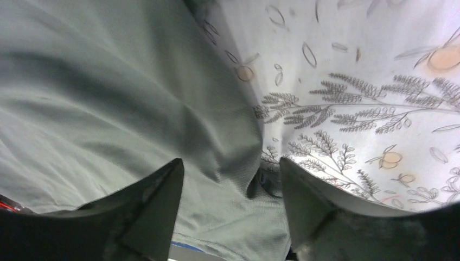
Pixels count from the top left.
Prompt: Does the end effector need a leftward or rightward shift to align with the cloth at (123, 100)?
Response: left

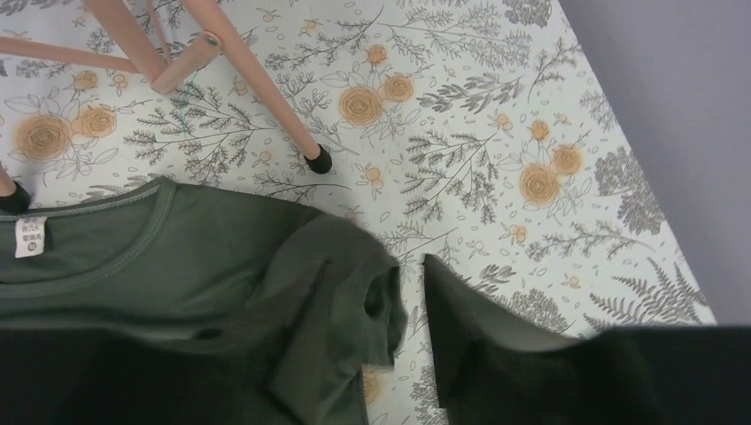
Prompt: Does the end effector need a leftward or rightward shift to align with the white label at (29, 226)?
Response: left

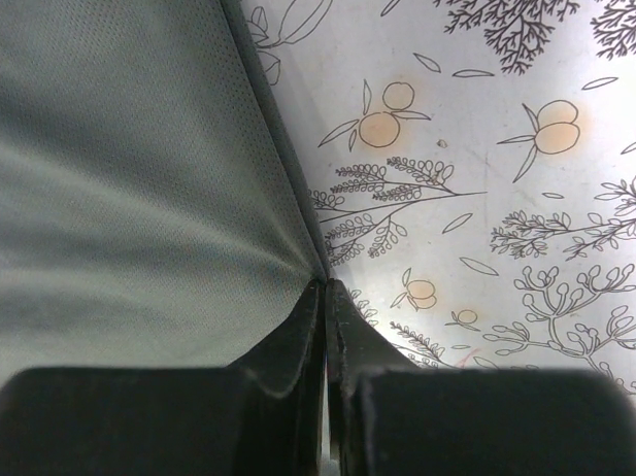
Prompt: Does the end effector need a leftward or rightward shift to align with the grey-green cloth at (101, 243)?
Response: left

